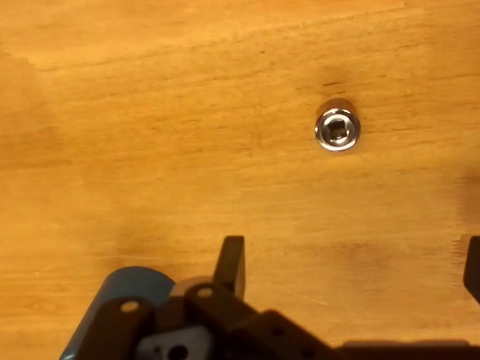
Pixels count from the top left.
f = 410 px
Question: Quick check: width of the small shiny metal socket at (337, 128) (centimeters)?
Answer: approx. 2.7 cm

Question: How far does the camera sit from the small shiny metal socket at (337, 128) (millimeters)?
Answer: approx. 256 mm

